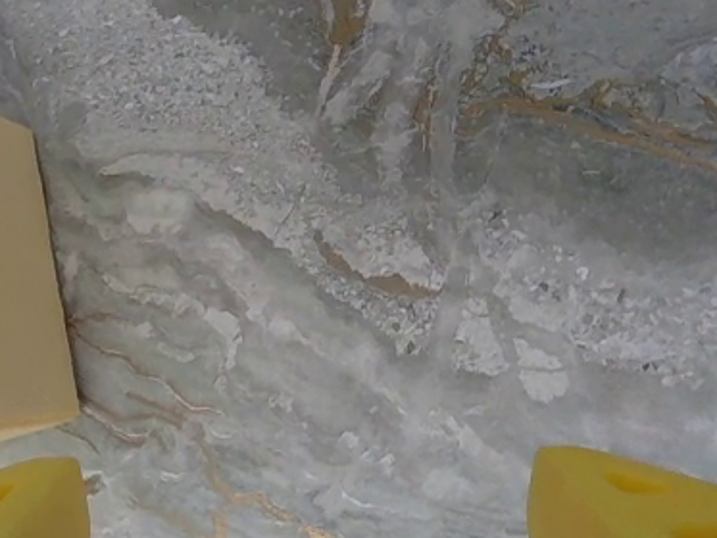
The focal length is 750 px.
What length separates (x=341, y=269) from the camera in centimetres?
21.7

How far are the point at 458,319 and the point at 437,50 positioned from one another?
7.6 cm

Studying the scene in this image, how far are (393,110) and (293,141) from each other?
3.2cm

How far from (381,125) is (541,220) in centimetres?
5.2

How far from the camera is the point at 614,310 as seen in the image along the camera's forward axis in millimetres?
195

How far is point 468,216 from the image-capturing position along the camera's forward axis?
0.21 metres

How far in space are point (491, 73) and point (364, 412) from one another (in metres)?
0.10

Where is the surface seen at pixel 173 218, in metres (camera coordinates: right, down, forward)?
(-0.059, -0.016, 0.235)

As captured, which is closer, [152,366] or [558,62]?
[558,62]

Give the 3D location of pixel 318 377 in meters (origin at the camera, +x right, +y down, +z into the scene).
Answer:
(-0.012, 0.031, 0.217)

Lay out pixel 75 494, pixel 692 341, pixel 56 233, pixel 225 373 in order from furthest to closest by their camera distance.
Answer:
pixel 56 233 > pixel 225 373 > pixel 692 341 > pixel 75 494

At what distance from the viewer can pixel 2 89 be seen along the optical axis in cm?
26.1

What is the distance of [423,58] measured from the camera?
8.42 inches

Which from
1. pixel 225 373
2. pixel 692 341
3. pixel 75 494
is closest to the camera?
pixel 75 494

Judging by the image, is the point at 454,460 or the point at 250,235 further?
the point at 250,235

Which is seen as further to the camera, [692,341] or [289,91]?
[289,91]

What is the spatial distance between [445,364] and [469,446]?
0.072 feet

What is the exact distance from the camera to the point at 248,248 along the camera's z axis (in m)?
0.23

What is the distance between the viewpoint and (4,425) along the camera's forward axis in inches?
8.12

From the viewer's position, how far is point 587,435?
0.639 feet

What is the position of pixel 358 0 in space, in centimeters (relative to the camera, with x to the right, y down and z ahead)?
(0.0, -8.1, 22.2)

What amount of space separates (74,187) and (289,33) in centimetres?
9.0

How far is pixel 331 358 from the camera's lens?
216 mm
